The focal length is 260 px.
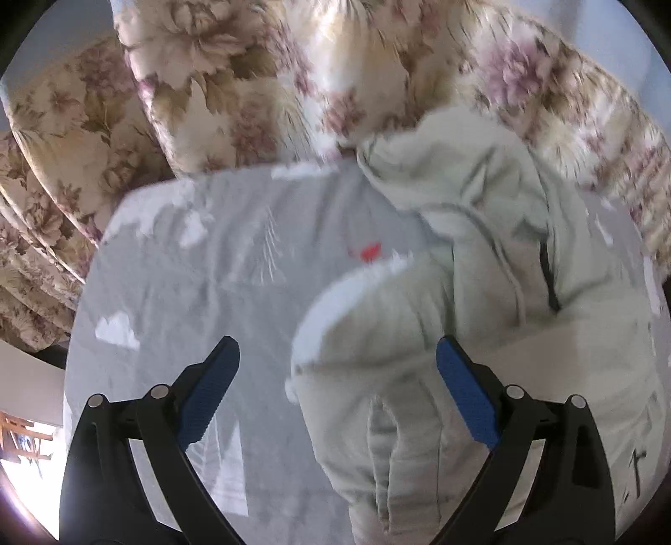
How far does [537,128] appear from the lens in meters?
0.329

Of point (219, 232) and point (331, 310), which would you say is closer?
point (331, 310)

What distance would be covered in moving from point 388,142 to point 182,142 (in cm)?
25.1

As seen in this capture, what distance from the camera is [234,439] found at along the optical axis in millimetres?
150

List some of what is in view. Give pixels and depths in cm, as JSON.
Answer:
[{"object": "dark zip", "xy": [548, 275], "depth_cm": 19.0}, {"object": "grey printed bedsheet", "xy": [201, 268], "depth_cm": 22.3}]

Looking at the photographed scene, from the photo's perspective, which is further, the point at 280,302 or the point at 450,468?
the point at 280,302

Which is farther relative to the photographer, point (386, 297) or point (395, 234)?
point (395, 234)

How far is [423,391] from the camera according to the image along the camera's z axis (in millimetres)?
130

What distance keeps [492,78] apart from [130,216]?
54.0cm

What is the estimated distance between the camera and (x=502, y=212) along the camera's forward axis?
0.247 m

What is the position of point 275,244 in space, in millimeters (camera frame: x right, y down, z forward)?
(-56, -23, 235)

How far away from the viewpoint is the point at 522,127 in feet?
0.950

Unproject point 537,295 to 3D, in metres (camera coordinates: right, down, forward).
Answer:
(0.187, 0.025, 0.185)

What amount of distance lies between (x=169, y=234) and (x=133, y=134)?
23.7 centimetres

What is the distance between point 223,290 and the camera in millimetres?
212

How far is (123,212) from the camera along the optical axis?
0.892ft

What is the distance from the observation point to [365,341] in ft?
0.514

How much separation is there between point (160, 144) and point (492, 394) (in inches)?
15.26
